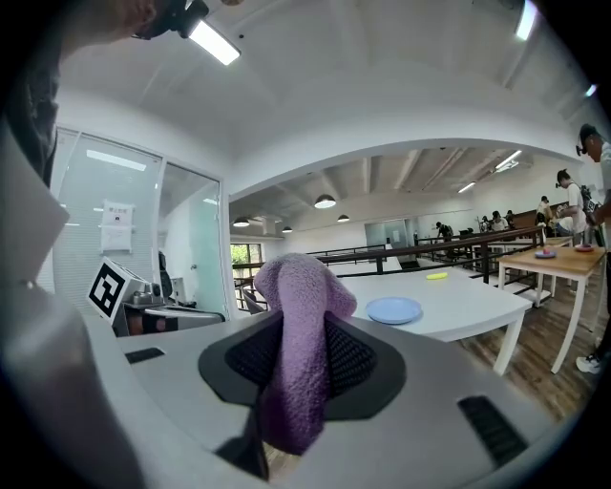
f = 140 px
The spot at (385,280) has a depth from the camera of 1.18 meters.
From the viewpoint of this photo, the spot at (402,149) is 1.52 meters away.
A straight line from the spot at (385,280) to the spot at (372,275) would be 0.24 meters long.
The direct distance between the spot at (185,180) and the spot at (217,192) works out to 0.56 meters.
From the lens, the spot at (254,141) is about 2.35 meters away.
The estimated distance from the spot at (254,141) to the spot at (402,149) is 2.50 meters.
